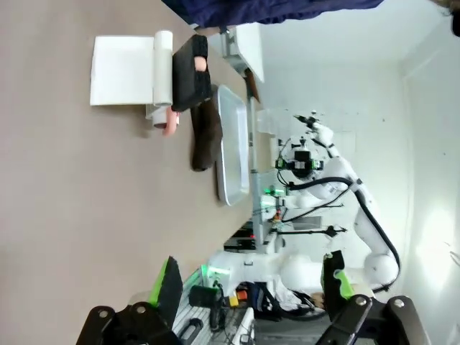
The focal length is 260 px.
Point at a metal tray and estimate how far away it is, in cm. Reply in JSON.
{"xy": [233, 161], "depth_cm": 82.0}
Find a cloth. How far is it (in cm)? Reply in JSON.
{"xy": [210, 14], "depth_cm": 61.1}
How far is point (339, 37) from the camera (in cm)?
265.0
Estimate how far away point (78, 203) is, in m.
0.28
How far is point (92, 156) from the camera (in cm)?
30.6
